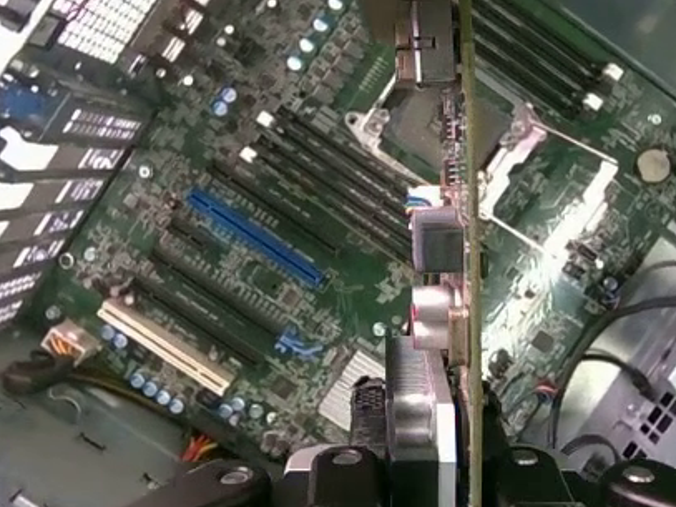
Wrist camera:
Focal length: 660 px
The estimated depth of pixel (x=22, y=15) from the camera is 233 millimetres.
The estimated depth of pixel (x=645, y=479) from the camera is 101 millimetres.
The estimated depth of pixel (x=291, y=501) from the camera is 108 millimetres.
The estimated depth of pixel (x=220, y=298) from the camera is 392 millimetres.
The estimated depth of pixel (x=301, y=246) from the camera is 388 millimetres.
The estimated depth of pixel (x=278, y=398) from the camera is 401 millimetres.
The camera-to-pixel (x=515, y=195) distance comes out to 376 millimetres.
